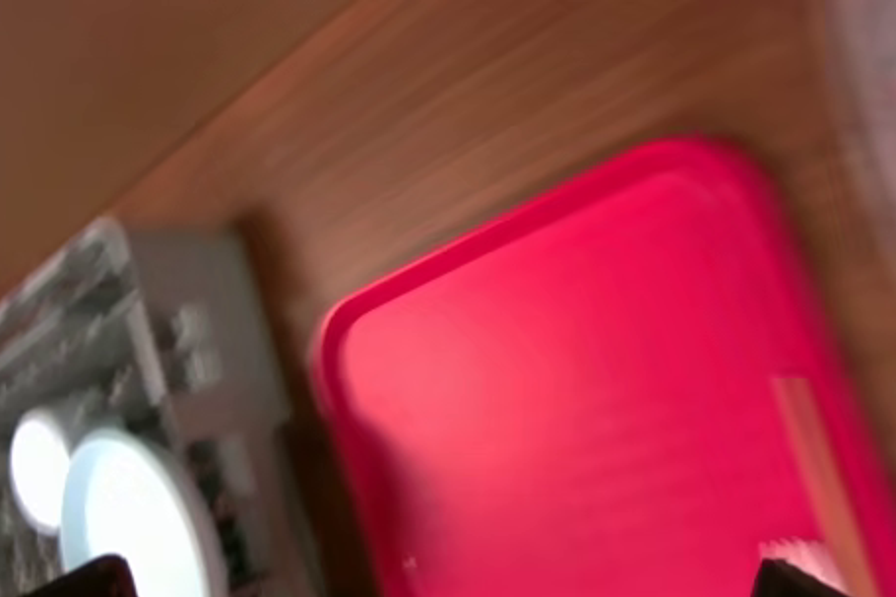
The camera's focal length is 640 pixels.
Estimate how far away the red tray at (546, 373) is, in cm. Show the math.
Real span ≈ 30.8 cm
Edges: (374, 563), (843, 377)
Span in the image = √((843 - 374)² + (563 - 377)²) = 505 px
Depth = focal length · real span / span in the image = 640 · 30.8 / 505 = 39.0 cm
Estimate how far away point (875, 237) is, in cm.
29.7
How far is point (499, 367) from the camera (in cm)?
39.7
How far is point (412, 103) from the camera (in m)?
0.42
